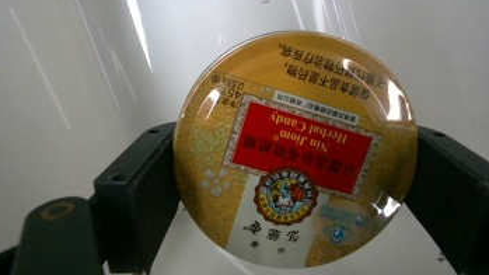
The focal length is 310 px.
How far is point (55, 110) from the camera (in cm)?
18.5
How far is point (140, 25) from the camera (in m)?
0.18
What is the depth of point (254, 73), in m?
0.08
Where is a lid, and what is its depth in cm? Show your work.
Pixel: (296, 135)
Opposite edges: (174, 149), (415, 149)
Apparent span = 415 - 174 = 241 px
Actual span: about 6.7 cm
Distance from the camera = focal length * actual span / apparent span = 310 * 6.7 / 241 = 8.6 cm
